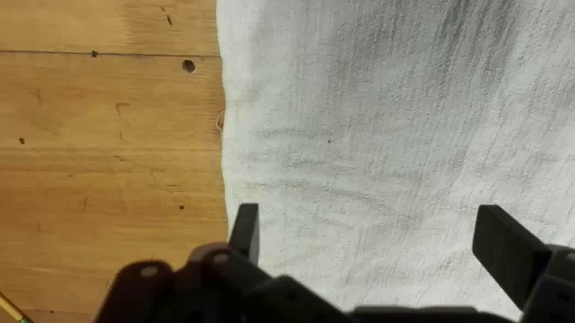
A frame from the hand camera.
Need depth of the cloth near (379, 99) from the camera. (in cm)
29 centimetres
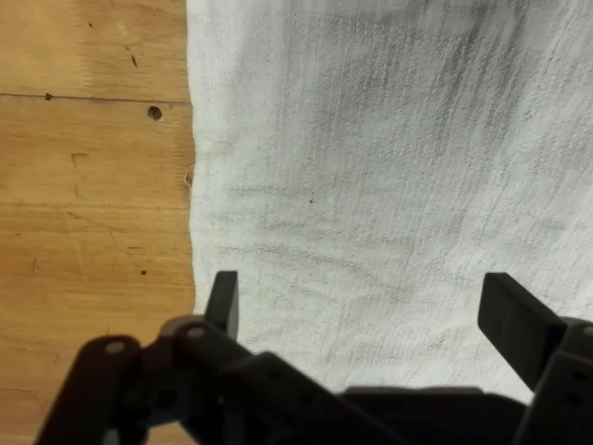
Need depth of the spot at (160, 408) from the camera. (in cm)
11 centimetres
